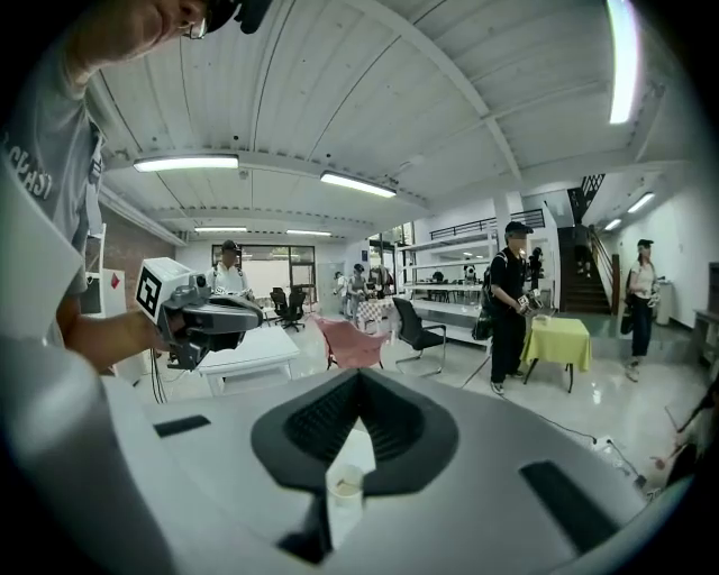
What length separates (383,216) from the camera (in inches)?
162.02

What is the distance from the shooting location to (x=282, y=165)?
1.71m

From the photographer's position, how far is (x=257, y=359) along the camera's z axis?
2.738 ft

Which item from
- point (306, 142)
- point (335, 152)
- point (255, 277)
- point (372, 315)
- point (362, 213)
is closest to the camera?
point (306, 142)

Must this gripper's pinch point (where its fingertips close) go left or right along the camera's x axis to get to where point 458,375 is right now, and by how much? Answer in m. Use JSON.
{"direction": "right", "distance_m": 1.175}

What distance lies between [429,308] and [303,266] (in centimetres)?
417.7

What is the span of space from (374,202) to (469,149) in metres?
2.03

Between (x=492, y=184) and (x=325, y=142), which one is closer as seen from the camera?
(x=325, y=142)

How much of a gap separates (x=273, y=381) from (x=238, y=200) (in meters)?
3.22

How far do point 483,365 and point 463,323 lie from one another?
1.36m

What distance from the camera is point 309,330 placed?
3.90 metres

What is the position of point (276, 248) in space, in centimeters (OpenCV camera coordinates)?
(-272.4, -113.5, 515.6)

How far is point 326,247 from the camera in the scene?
5441 millimetres

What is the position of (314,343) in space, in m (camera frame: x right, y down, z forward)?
(-0.901, 1.158, 3.130)

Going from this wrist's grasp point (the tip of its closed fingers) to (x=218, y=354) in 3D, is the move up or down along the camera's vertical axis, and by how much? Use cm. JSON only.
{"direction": "down", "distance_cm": 39.4}

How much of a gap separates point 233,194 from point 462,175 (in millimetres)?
3856

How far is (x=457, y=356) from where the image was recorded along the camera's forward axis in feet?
7.07

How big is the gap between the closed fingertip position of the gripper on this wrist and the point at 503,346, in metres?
1.97

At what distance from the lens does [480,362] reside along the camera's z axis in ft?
6.18

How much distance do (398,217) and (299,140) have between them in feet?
9.53

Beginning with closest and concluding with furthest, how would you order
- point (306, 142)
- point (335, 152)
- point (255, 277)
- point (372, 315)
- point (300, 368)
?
point (306, 142), point (335, 152), point (300, 368), point (372, 315), point (255, 277)

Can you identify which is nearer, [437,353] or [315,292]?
[437,353]

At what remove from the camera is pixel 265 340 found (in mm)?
1150

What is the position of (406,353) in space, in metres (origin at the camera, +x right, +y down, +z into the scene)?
(0.712, 1.089, 2.490)

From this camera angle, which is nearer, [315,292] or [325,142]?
[325,142]

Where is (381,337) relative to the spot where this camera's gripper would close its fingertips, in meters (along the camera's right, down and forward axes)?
(0.234, 0.532, 1.672)

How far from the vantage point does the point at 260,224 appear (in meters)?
3.91
